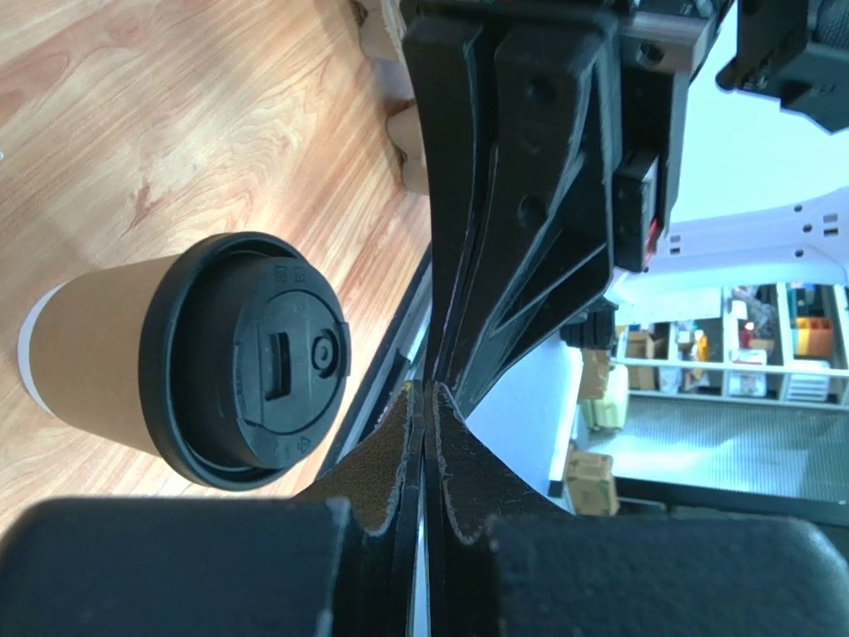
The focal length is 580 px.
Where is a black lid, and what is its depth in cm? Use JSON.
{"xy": [247, 343], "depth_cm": 17.1}
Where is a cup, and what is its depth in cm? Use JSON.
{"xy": [184, 348], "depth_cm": 16.7}
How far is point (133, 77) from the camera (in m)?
0.25
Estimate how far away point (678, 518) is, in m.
0.03
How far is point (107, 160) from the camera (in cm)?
24.4
